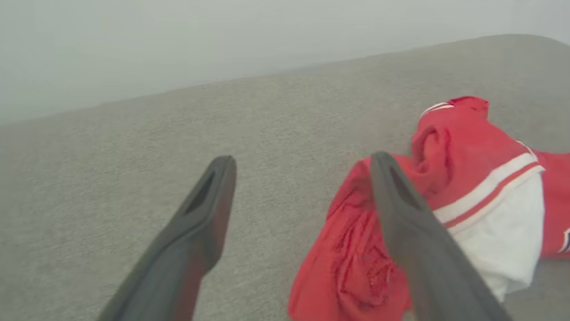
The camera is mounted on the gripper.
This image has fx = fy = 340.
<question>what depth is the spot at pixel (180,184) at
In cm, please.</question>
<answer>30</answer>
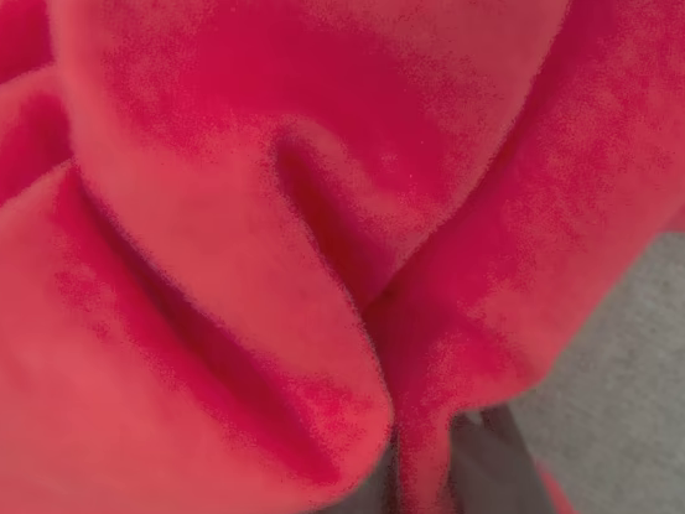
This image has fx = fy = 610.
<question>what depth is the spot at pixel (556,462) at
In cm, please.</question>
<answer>10</answer>
